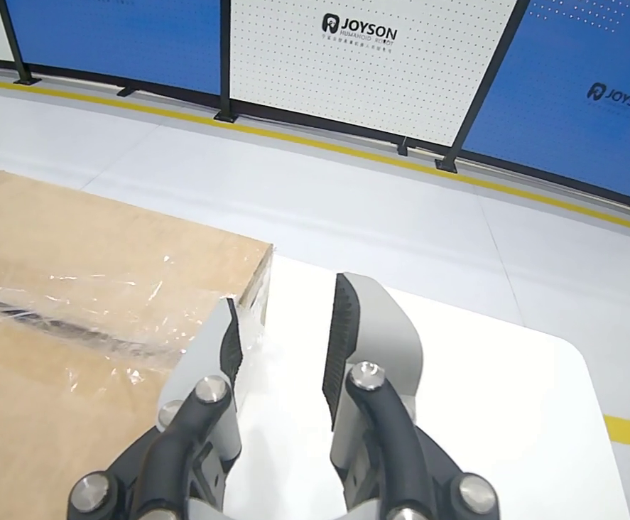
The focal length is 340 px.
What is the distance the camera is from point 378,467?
0.068 meters

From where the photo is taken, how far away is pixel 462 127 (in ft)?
6.997

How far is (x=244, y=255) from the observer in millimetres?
252

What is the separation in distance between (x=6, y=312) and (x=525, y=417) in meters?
0.482

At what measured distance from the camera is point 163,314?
0.680 ft

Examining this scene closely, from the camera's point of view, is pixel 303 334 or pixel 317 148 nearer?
pixel 303 334

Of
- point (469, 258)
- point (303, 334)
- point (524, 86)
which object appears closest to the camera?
point (303, 334)

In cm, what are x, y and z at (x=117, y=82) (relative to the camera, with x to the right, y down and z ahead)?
(-122.4, -109.1, 208.0)

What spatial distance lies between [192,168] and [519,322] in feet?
5.274

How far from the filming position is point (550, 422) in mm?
377

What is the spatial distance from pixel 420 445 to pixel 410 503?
0.012m

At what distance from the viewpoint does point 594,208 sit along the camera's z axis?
85.74 inches

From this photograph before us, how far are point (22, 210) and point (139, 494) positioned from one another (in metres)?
0.281

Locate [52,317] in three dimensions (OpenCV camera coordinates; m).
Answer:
(-0.158, 0.035, 0.193)

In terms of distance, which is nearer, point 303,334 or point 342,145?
point 303,334

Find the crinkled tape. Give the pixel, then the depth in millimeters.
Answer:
[32,310], 194 millimeters

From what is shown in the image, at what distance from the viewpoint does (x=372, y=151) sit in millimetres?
2174

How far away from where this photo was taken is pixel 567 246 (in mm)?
1814
